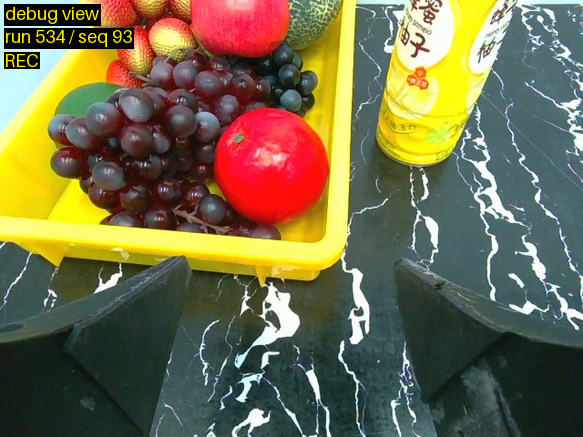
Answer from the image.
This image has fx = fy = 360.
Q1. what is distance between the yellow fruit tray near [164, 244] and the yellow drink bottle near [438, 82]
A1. 19.9cm

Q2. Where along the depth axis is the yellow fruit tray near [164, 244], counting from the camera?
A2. 19.5cm

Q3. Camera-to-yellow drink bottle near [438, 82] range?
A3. 23.0cm

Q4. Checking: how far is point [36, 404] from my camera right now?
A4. 6.4cm

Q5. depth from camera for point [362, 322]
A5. 23.0cm

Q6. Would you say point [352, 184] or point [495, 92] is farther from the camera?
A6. point [495, 92]

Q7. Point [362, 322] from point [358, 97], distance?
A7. 22.5cm

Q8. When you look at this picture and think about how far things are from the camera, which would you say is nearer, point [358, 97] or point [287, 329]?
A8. point [287, 329]

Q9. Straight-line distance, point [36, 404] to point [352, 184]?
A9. 25.6cm

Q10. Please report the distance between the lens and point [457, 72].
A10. 22.3cm

